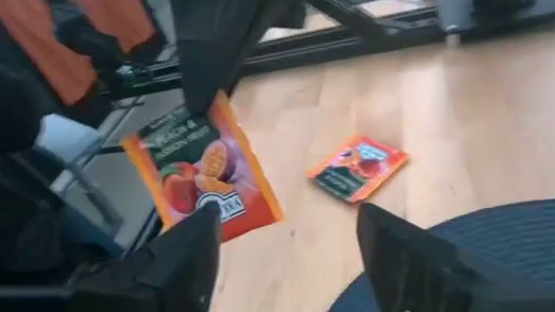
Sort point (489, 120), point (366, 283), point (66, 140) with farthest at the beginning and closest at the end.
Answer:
point (66, 140), point (489, 120), point (366, 283)

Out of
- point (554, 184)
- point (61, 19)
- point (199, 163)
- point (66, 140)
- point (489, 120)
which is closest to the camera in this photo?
point (199, 163)

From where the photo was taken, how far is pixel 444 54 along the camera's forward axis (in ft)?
1.414

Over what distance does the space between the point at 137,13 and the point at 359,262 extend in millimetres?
2865

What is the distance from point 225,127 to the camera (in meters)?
0.171

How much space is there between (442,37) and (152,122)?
40.3 cm

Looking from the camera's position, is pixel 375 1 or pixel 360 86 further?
pixel 375 1

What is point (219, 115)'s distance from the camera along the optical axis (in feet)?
0.562

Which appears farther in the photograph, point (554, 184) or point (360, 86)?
point (360, 86)

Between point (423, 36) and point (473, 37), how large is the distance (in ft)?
0.182

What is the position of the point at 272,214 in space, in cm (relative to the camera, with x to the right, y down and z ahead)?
(-0.3, 2.9, 16.8)

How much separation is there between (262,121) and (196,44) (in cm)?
27.7

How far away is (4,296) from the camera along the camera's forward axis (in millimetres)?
32

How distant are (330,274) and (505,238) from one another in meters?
0.120

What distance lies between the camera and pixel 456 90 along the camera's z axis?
37.4 centimetres

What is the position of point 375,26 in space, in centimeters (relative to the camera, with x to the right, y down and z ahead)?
(12.7, -16.9, 46.3)

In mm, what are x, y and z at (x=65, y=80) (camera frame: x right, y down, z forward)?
(-1323, -474, 2074)

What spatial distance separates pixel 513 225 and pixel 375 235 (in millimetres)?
203

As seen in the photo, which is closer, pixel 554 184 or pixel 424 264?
pixel 424 264

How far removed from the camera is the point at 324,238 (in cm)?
28.2

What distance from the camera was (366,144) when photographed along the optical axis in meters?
0.344

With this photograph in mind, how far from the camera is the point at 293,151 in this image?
0.377 metres

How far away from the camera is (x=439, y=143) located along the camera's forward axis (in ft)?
1.063
